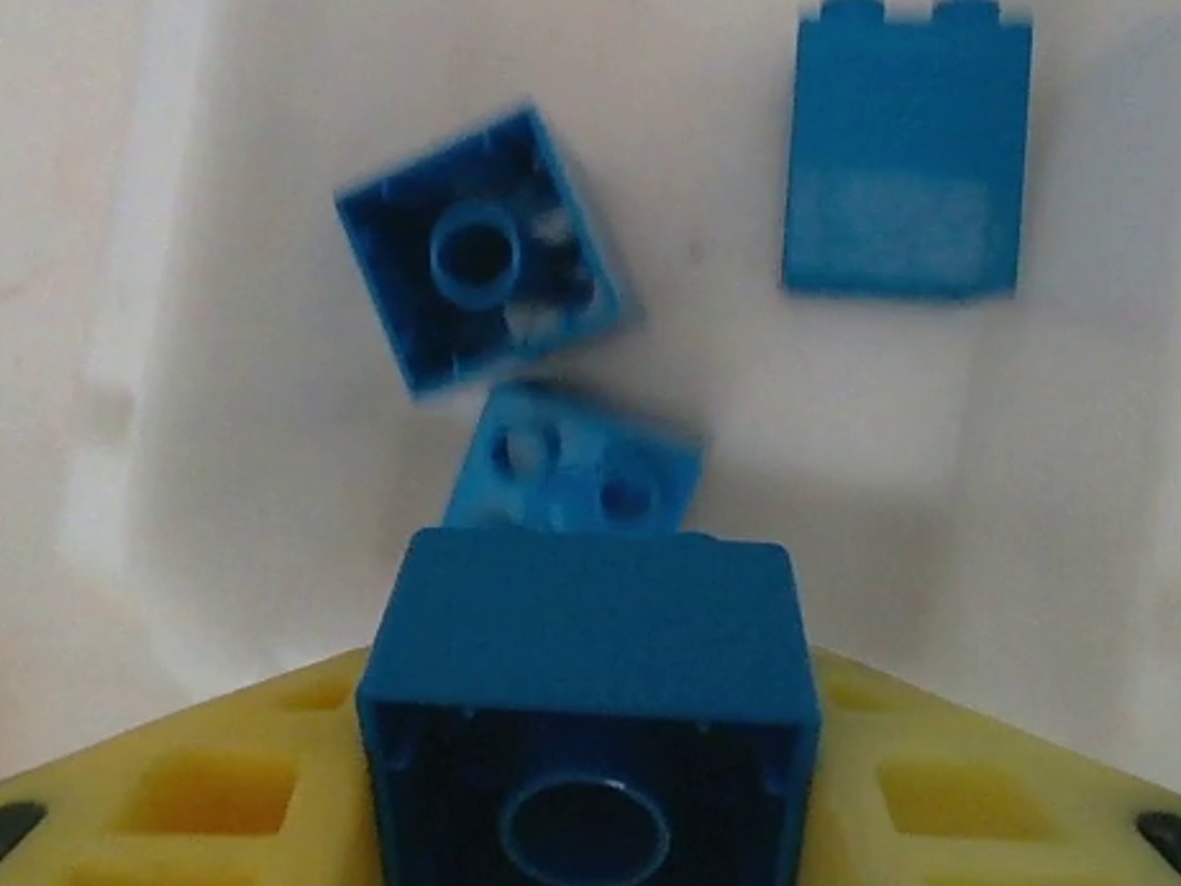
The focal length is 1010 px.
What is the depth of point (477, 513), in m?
0.142
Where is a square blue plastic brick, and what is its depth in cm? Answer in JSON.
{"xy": [587, 713], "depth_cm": 6.7}
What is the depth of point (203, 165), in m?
0.113
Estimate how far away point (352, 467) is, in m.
0.185
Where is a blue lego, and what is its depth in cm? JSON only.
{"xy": [913, 103], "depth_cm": 13.9}
